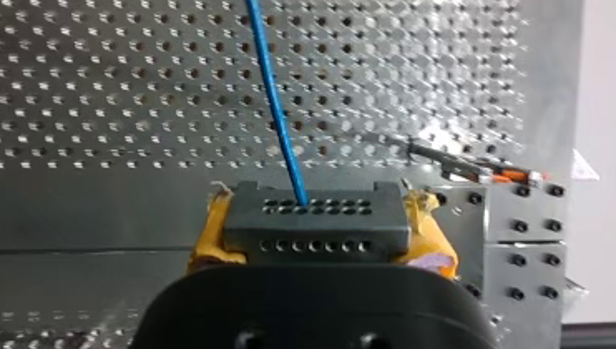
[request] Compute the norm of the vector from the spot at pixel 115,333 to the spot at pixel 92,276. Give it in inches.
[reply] About 2.1 inches.
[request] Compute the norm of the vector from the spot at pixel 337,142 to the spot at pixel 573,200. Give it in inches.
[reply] About 8.9 inches.
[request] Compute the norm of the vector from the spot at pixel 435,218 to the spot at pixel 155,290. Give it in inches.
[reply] About 10.0 inches.
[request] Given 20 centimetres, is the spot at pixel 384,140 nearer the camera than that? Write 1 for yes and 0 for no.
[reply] 0
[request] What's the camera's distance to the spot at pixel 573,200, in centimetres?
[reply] About 45.6 centimetres.
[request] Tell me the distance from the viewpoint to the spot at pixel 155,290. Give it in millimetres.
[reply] About 438 millimetres.
